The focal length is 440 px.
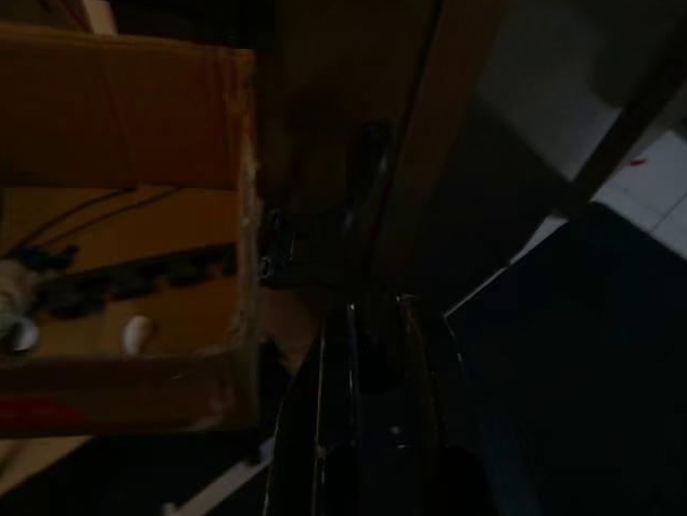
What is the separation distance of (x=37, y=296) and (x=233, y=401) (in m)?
0.237

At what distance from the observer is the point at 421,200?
0.481m

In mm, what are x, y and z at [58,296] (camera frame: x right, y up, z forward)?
(-258, -34, 396)

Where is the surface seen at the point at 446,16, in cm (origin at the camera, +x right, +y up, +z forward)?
(8.3, 19.3, 34.8)

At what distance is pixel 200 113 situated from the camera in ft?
1.424

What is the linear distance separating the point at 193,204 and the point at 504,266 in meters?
0.709

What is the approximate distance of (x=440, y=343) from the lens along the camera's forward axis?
0.084 metres

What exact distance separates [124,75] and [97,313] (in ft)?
0.726

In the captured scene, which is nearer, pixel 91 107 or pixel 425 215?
pixel 91 107

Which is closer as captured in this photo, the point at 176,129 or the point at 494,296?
the point at 176,129

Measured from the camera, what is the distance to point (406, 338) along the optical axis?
0.295 feet

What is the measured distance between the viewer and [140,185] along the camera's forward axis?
50.0 centimetres

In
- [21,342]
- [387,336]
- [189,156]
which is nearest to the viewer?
[387,336]

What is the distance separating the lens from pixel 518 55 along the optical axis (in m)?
0.373

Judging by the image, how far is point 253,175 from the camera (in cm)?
32.0

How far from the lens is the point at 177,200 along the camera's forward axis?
500mm

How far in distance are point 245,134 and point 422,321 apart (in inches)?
11.57

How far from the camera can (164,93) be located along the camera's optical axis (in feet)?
1.358

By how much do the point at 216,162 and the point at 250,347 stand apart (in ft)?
0.959

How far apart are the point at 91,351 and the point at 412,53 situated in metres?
0.393

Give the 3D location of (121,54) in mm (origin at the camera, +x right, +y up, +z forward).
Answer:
(-196, 179, 382)

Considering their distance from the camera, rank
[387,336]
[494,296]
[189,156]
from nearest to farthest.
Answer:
[387,336]
[189,156]
[494,296]
